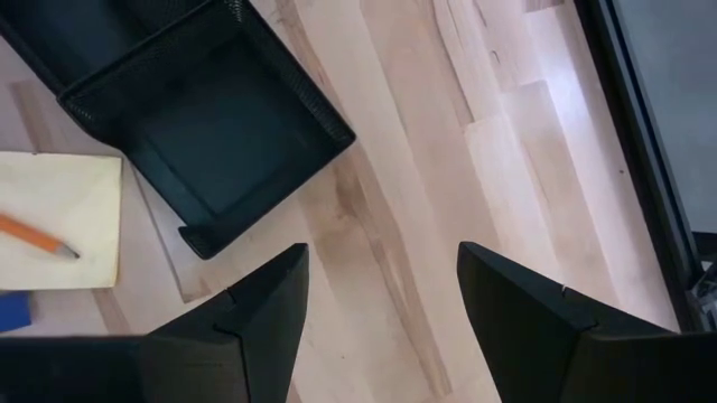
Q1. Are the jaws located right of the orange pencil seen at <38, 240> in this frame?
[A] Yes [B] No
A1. A

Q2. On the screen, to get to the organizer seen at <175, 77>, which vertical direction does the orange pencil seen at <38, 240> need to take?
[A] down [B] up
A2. B

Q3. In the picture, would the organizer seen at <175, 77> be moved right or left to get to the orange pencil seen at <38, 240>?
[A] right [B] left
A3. B

